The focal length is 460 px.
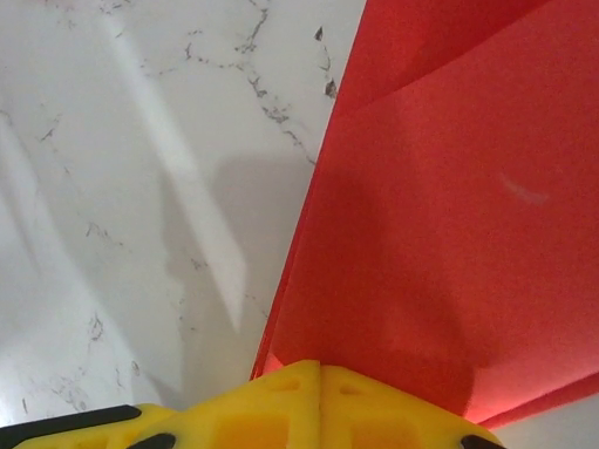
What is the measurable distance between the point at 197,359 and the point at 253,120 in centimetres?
6.8

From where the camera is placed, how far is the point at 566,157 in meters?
0.056

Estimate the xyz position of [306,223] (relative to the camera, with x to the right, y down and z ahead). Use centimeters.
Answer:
(0.1, 0.0, 8.8)

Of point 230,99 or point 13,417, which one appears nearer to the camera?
point 230,99

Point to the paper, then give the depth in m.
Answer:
(508, 218), 0.062 m

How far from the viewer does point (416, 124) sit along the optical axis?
2.70 inches

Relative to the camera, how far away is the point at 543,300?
61mm

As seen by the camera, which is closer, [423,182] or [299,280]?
[423,182]

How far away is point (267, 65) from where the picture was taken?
0.296 ft

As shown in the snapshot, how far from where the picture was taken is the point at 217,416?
0.071 metres

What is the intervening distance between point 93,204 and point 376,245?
10.9cm

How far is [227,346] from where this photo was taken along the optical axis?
0.116 meters

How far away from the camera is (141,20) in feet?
0.378

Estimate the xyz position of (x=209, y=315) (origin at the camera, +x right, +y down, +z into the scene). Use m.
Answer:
(-0.023, 0.023, 0.119)

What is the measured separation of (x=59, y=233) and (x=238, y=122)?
110mm

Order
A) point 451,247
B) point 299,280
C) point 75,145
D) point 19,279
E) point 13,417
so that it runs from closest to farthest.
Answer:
point 451,247
point 299,280
point 75,145
point 19,279
point 13,417

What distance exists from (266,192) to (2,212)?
172mm

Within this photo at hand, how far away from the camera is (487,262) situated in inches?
2.57
